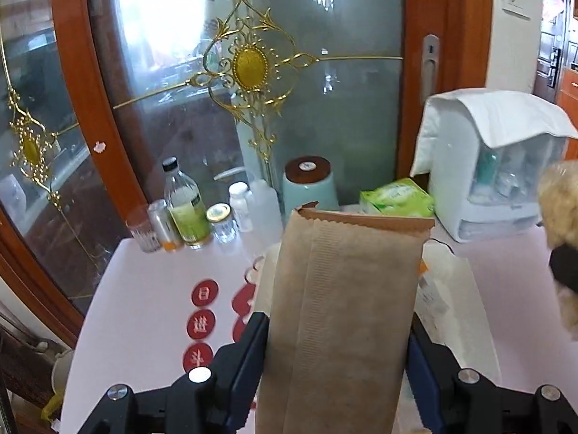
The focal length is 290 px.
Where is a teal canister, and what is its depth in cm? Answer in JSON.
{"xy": [308, 190], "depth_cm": 52.0}
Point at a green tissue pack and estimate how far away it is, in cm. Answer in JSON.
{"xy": [396, 199], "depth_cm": 56.1}
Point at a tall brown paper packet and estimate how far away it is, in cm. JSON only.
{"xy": [339, 342], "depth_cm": 10.0}
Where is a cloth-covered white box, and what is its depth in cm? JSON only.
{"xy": [498, 171], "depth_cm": 47.3}
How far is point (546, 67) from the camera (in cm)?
176.0
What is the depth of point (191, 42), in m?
0.391
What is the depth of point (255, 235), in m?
0.594
